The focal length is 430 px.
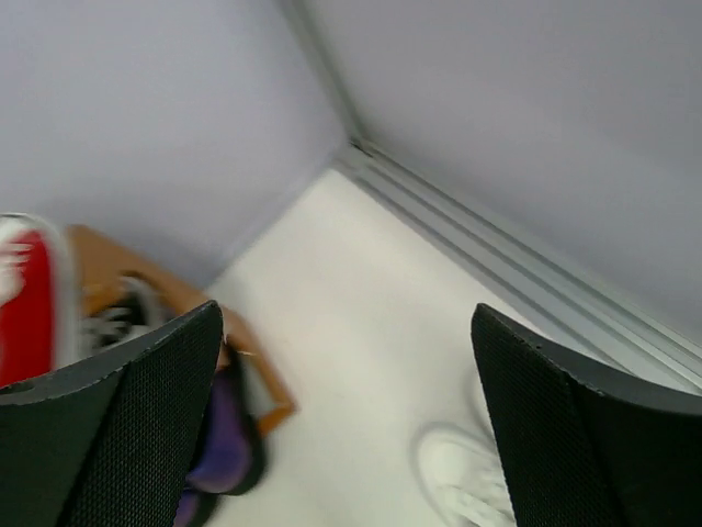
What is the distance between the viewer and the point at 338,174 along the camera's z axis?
0.699m

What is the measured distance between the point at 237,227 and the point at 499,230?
419mm

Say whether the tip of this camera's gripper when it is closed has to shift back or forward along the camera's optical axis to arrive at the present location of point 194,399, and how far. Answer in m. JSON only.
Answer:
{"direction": "back", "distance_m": 0.025}

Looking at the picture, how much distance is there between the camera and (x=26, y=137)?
1.562 ft

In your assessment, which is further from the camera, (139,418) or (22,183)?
(22,183)

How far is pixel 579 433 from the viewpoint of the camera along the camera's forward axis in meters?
0.079

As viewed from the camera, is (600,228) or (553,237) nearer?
(600,228)

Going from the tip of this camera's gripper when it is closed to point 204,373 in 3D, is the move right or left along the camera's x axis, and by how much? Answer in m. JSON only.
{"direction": "left", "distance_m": 0.043}

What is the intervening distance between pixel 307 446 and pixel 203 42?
527mm

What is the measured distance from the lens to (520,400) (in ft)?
0.348

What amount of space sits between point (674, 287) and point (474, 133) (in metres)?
0.251

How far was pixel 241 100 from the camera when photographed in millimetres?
626

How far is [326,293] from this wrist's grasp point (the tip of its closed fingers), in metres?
0.465

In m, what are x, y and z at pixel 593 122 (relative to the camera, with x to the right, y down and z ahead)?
(0.187, -0.109, 0.329)

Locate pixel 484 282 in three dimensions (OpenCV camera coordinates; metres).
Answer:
(0.167, 0.025, 0.545)

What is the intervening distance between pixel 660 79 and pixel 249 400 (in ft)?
1.736

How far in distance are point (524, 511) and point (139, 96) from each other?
0.589 metres

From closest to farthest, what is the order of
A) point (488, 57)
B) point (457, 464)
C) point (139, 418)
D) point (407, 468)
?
point (139, 418), point (488, 57), point (457, 464), point (407, 468)

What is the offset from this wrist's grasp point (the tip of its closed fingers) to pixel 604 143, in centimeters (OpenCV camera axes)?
(20.3, -11.3, 18.9)

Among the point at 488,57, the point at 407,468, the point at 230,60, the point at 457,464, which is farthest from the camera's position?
the point at 230,60

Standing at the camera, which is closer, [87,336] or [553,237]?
[87,336]

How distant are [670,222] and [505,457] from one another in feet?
1.109

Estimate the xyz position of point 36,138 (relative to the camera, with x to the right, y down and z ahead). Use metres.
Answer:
(-0.358, -0.141, 0.482)

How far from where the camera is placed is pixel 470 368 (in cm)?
50.7

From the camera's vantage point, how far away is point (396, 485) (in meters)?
0.480

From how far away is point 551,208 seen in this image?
18.52 inches

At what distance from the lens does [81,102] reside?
0.491m
